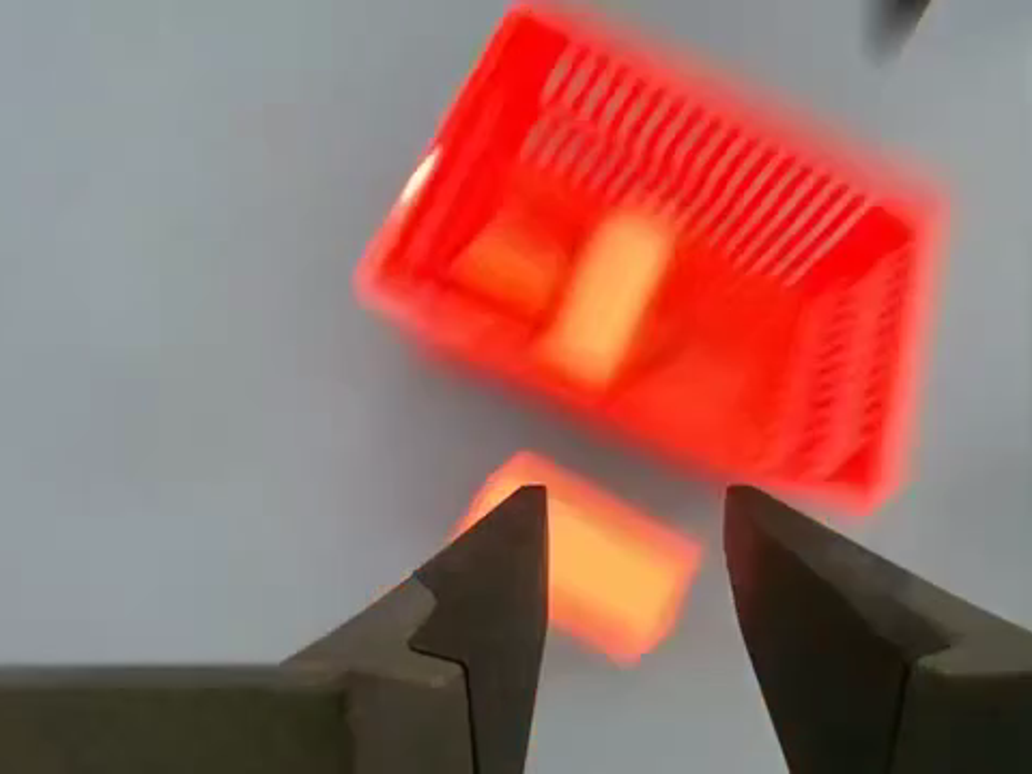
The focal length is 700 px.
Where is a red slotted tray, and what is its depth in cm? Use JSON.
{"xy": [766, 383], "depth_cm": 27.3}
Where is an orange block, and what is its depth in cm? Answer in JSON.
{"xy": [622, 562], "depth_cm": 22.1}
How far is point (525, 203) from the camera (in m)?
0.26
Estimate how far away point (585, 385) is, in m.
0.22
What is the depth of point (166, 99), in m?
0.25
